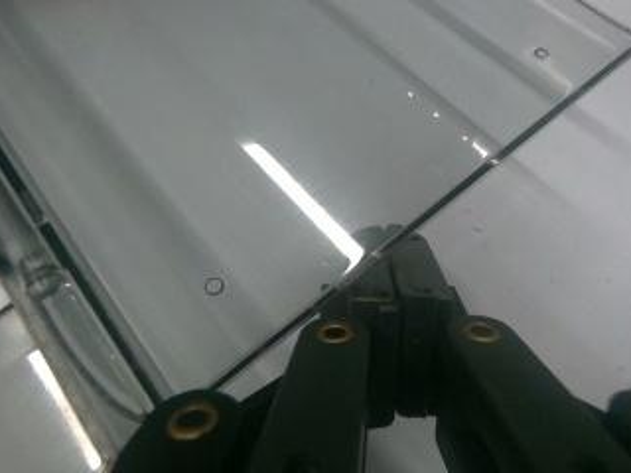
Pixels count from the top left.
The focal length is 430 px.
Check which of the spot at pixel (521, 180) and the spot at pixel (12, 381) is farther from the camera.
spot at pixel (521, 180)
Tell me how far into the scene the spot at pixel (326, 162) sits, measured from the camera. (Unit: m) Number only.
0.128
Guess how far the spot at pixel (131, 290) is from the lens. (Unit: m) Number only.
0.111
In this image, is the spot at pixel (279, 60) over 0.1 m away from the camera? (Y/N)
Y
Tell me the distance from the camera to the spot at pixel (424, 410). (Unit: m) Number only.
0.078
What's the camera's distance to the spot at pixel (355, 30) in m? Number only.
0.154
